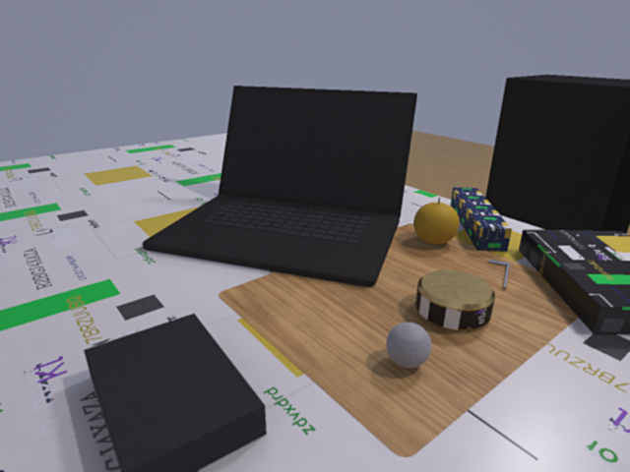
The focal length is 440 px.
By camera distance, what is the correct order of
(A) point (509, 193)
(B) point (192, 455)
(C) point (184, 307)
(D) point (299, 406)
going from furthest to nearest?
(A) point (509, 193)
(C) point (184, 307)
(D) point (299, 406)
(B) point (192, 455)

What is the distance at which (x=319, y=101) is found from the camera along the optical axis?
80.7 centimetres

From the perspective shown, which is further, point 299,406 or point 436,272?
point 436,272

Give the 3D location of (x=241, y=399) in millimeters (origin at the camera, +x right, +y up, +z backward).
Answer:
(-57, -128, -342)

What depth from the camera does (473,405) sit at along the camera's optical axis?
381mm

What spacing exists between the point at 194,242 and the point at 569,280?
50.5 centimetres

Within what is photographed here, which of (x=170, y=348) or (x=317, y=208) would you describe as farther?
(x=317, y=208)

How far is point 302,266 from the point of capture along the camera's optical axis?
585 mm

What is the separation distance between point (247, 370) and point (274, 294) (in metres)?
0.137

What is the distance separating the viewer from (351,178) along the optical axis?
783mm

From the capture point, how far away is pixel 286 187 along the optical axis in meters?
0.816

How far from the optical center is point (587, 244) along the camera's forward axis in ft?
1.981

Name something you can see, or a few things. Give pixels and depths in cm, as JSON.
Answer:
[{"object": "box", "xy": [586, 273], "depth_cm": 52.7}, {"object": "can", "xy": [455, 300], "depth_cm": 47.0}, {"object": "ball", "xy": [409, 345], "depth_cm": 40.1}]

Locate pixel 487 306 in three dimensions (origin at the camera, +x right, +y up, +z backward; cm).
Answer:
(18.5, -7.5, -46.8)

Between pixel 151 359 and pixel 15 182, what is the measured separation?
804 mm

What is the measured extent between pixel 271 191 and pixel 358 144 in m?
0.185

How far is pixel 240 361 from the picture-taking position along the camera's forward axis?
0.431 metres

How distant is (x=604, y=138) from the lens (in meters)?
1.493
